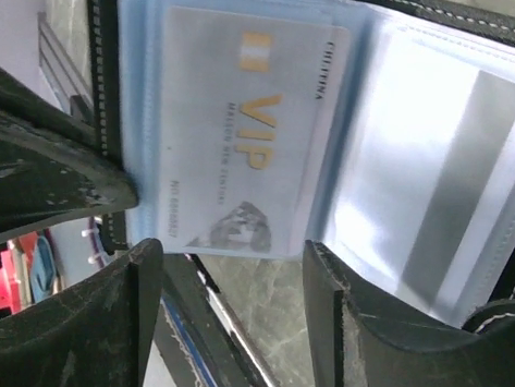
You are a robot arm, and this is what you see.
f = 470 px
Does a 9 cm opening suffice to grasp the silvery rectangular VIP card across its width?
yep
